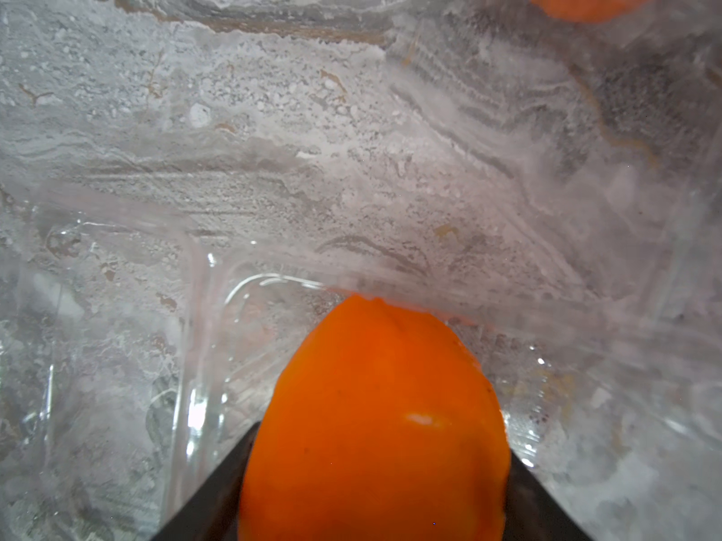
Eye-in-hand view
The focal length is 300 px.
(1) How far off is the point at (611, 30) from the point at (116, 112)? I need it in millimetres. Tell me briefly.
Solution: They're about 212 millimetres apart.
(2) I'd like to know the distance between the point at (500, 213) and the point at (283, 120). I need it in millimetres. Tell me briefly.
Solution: Just about 99 millimetres.
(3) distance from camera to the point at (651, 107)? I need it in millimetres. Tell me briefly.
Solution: Looks like 109 millimetres.
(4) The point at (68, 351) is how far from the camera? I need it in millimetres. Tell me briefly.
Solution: Somewhere near 159 millimetres.
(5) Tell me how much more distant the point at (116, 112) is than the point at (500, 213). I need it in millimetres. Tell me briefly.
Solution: Roughly 24 millimetres.
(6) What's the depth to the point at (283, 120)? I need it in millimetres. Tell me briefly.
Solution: 132 millimetres, roughly.
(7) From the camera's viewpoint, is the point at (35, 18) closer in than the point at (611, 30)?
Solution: no
